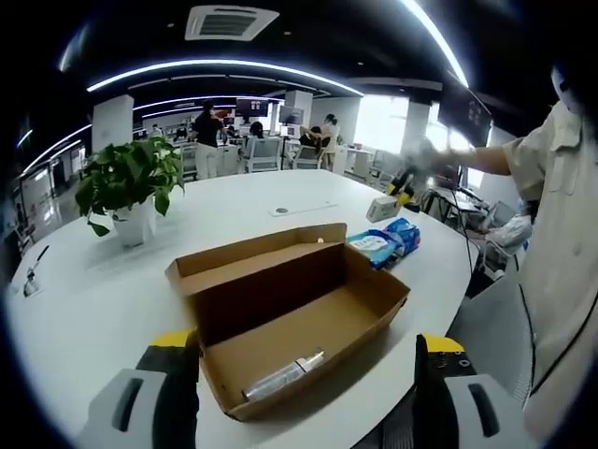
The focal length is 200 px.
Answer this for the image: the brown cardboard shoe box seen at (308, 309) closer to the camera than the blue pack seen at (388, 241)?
yep
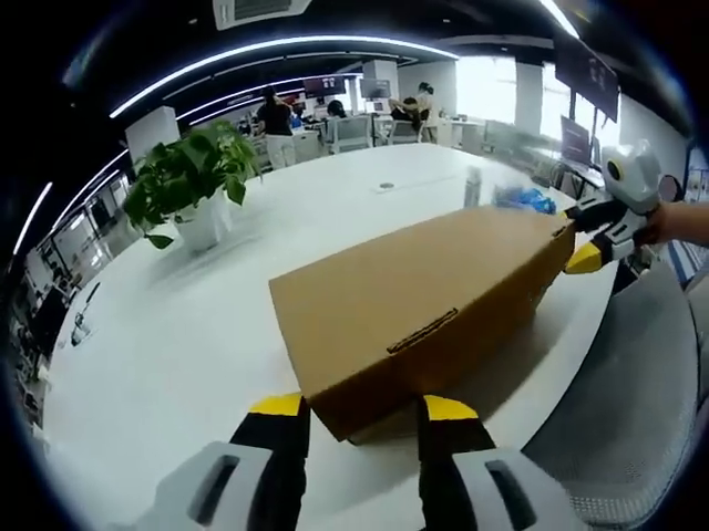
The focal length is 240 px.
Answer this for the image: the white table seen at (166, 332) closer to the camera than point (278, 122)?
yep
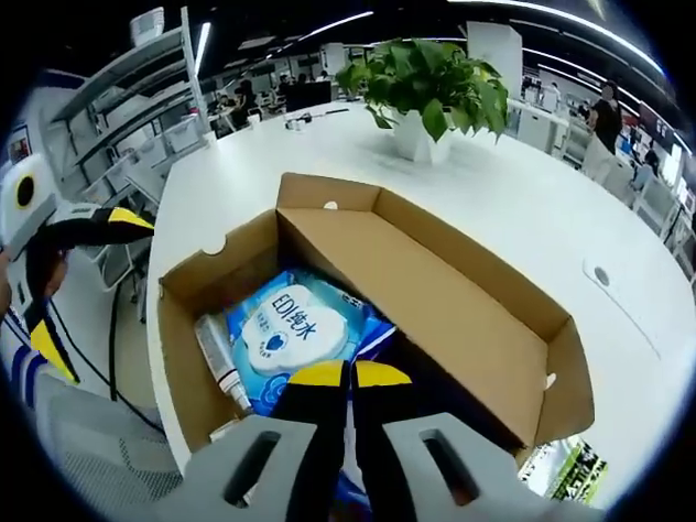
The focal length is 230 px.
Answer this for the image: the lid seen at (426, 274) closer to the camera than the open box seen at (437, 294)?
nope
